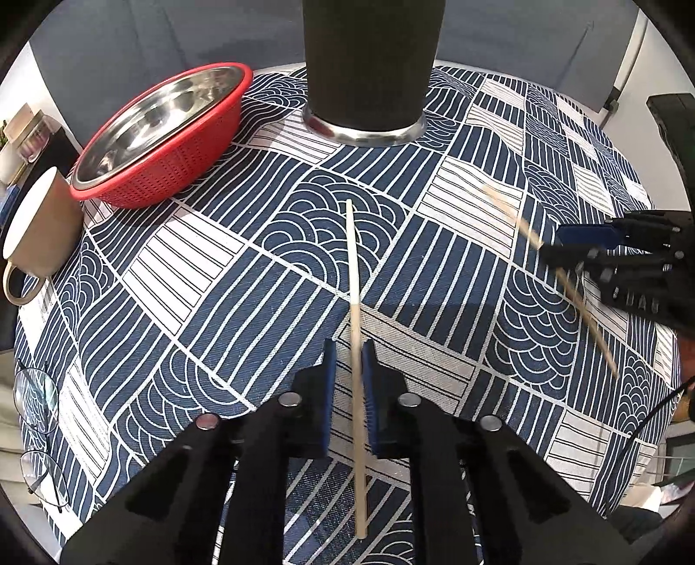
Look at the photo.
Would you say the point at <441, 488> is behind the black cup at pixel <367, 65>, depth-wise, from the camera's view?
No

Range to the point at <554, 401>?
It's roughly 11.7 cm from the lens.

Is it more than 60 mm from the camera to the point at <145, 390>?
Yes

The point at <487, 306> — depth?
It's about 14.3 cm away.

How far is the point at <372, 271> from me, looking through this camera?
15.0 cm.

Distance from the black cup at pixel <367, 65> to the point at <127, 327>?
It's about 23.6 cm.

